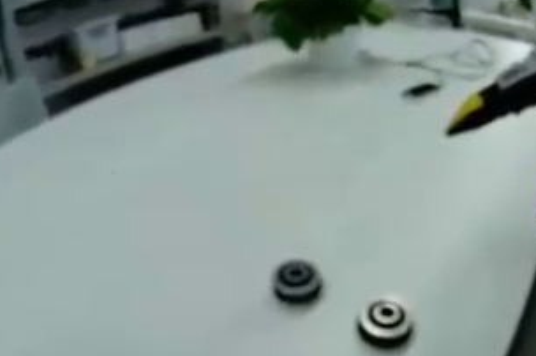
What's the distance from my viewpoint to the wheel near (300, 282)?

I'd say 0.311 metres.

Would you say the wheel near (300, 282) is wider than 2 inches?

no

